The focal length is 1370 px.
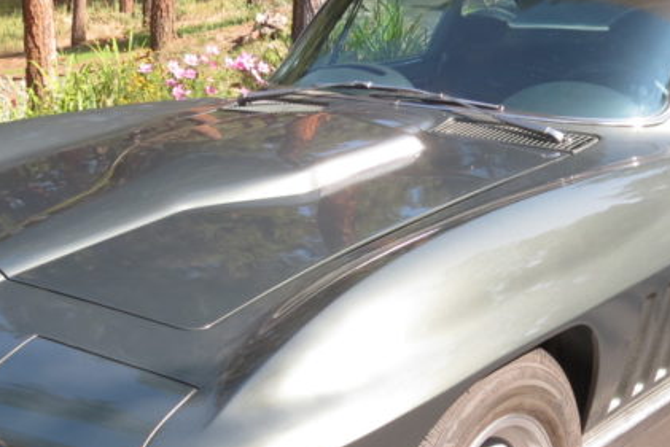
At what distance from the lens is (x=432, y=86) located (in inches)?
172

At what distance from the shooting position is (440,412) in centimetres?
284

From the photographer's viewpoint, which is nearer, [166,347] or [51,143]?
[166,347]

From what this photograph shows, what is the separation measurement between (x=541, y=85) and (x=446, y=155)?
57cm

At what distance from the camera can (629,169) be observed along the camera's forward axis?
3763mm

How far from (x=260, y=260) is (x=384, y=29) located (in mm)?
1702

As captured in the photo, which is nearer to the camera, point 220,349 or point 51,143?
point 220,349

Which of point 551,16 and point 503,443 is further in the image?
point 551,16

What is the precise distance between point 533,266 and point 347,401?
0.74 m

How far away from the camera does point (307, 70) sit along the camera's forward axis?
4733 mm

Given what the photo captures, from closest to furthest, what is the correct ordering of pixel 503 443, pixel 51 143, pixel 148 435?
pixel 148 435, pixel 503 443, pixel 51 143

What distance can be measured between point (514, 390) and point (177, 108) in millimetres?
2094

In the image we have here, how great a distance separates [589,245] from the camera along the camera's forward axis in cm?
338

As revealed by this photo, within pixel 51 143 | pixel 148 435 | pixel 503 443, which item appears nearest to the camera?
pixel 148 435

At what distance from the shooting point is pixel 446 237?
3.15m

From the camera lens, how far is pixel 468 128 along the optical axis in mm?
4041

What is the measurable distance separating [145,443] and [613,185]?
64.0 inches

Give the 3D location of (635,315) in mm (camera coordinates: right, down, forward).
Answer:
(780, 240, 3535)

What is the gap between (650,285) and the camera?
356 centimetres

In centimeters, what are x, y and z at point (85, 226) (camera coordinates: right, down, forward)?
(-62, 1, 341)

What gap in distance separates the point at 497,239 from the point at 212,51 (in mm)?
5907

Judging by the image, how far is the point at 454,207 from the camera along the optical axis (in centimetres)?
340

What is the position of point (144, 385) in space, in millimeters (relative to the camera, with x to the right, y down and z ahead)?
(-381, 323, 2703)
